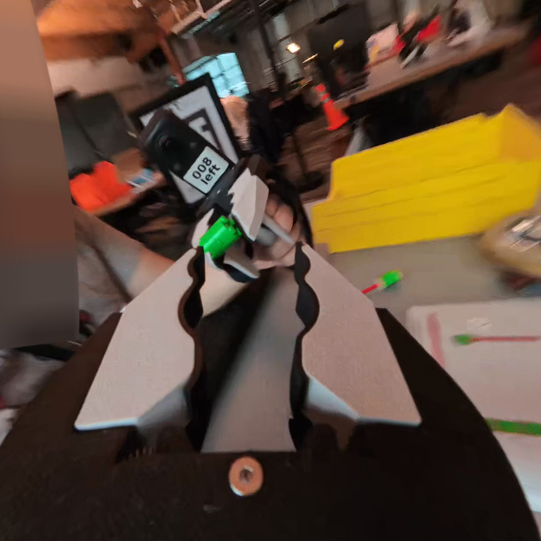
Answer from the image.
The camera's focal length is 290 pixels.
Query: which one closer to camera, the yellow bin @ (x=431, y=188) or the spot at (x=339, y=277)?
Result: the spot at (x=339, y=277)
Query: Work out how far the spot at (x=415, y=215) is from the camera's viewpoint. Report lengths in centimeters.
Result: approximately 43.8cm
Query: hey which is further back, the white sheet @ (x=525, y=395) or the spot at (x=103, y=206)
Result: the spot at (x=103, y=206)
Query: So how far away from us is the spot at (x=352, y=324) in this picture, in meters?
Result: approximately 0.089m
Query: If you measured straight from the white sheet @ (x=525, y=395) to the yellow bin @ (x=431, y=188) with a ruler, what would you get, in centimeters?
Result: approximately 26.4cm
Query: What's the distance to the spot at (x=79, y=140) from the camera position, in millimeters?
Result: approximately 4532mm
